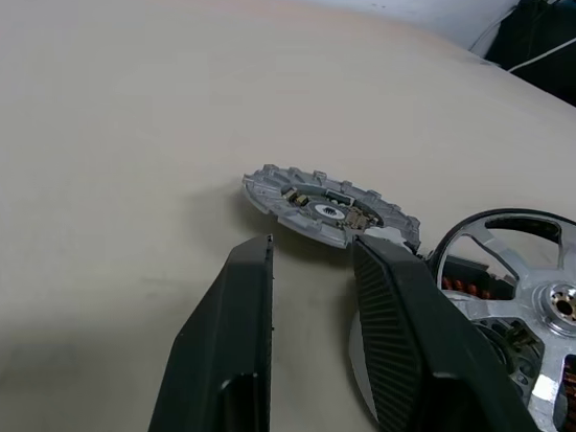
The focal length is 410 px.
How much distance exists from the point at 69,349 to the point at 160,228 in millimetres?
68

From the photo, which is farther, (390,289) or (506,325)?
(506,325)

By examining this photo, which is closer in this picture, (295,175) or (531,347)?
(531,347)

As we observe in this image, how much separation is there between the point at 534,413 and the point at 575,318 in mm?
33

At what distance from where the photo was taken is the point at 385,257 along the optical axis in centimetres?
8.1

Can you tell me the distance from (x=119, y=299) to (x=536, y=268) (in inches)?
5.78

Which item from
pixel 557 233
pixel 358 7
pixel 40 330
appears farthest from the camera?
pixel 358 7

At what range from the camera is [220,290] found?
0.07 m

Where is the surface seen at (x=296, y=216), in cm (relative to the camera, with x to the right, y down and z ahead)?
(0.3, 0.0, 17.2)

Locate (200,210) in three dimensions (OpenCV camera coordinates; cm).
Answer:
(-4.3, -0.2, 20.2)

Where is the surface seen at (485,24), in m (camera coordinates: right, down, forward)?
(0.476, -0.463, 1.000)

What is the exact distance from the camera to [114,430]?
11.3 cm

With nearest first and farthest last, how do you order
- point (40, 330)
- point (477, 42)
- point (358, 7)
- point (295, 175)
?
point (40, 330) < point (295, 175) < point (358, 7) < point (477, 42)

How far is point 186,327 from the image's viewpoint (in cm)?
6.8

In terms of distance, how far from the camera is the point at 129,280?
15.6 cm

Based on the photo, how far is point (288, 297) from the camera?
0.572 feet

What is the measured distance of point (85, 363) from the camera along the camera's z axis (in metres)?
0.13

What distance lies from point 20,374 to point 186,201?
0.11m

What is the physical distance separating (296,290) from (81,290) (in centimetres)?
8.5

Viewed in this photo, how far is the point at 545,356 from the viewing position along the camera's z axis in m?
0.13

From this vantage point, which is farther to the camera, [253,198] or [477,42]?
[477,42]

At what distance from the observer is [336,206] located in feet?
0.69

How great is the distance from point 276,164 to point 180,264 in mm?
107
